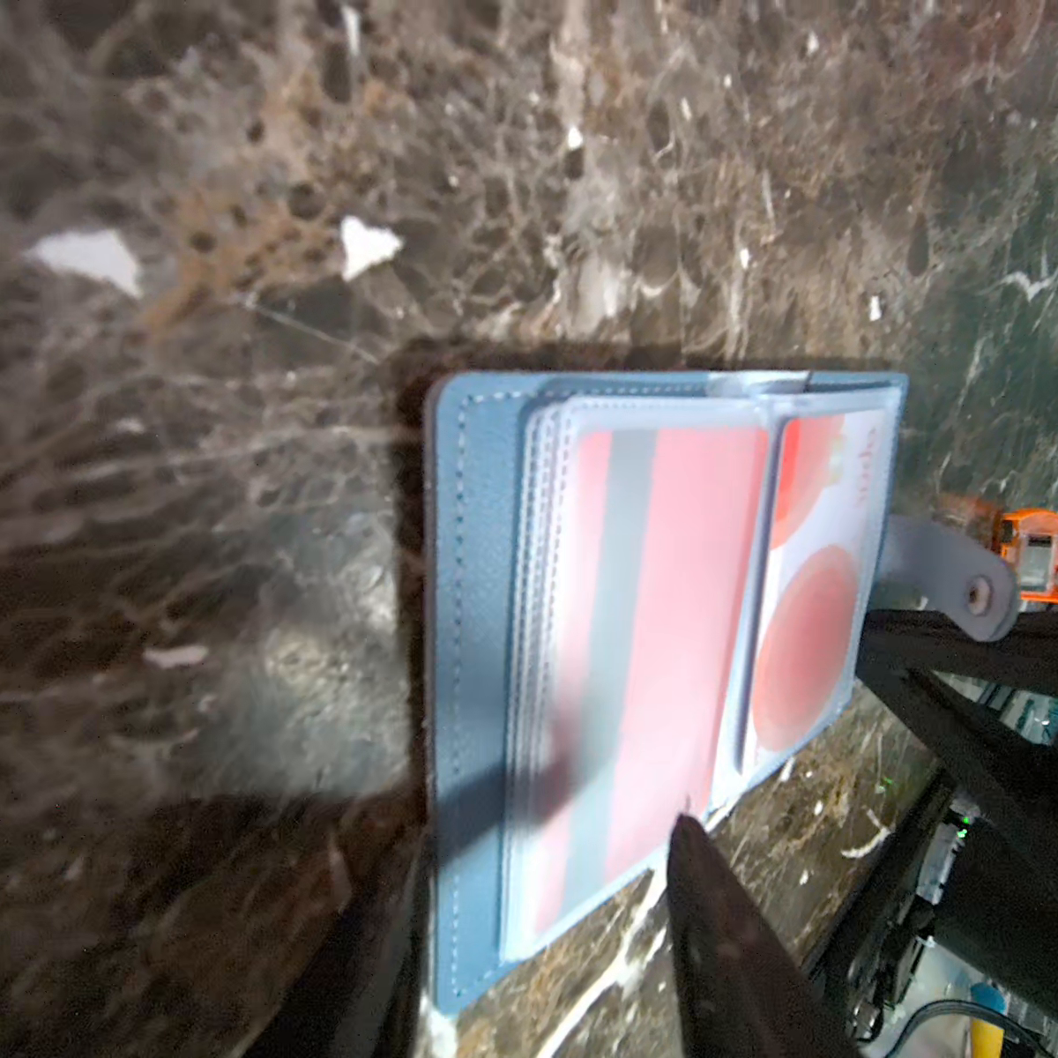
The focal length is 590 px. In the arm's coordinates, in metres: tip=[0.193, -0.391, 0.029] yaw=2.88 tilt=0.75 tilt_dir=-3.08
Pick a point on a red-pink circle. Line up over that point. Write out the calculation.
Red-pink circle: at (808, 642)
Where the gripper would land: (514, 831)
Offset right in the picture: about 0.098 m
Offset up in the picture: about 0.001 m
Picture right, in the arm's axes = (cos(yaw), sin(yaw)) = (cos(2.88), sin(2.88)) = (-0.966, 0.259)
Picture up, in the arm's axes = (-sin(yaw), cos(yaw)) = (-0.259, -0.966)
Move = offset right * picture right + offset up * picture up = 0.098 * (-0.966, 0.259) + 0.001 * (-0.259, -0.966) = (-0.095, 0.024) m
Target = tip + move = (0.193, -0.391) + (-0.095, 0.024) = (0.098, -0.367) m
Length of the move = sqrt((-0.095)^2 + 0.024^2) = 0.098 m
Already lined up (within 0.02 m)? 0.098 >= 0.02, so no
